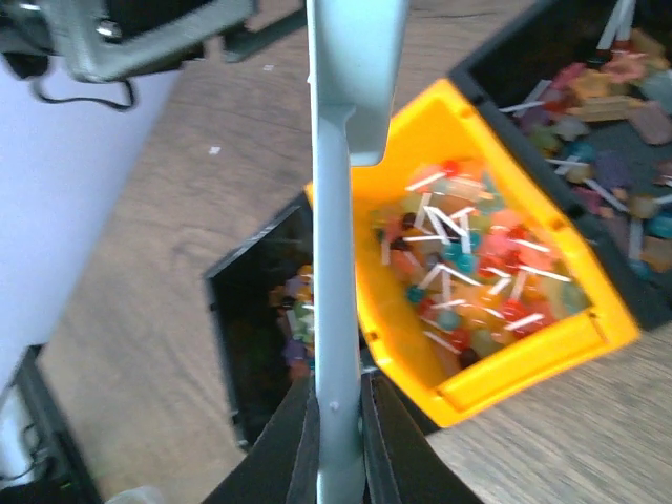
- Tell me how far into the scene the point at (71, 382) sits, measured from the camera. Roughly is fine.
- about 0.57 metres
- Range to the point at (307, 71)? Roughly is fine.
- about 0.46 metres
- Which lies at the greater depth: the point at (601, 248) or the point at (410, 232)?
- the point at (410, 232)
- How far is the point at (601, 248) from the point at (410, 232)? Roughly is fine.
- about 0.14 metres
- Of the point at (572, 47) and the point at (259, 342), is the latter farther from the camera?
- yes
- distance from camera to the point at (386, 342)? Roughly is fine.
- about 0.23 metres
